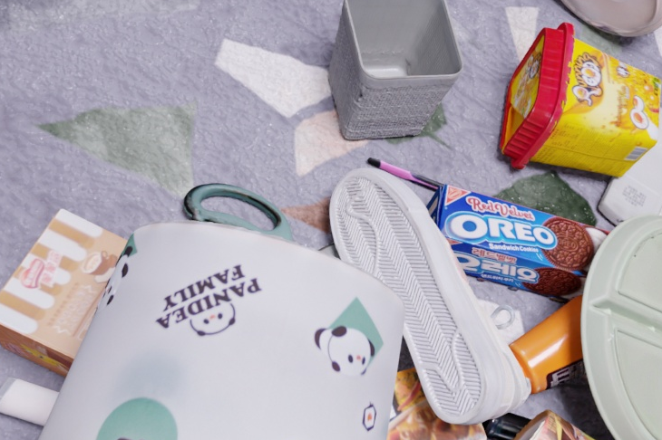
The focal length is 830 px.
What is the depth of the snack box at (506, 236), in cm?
74.8
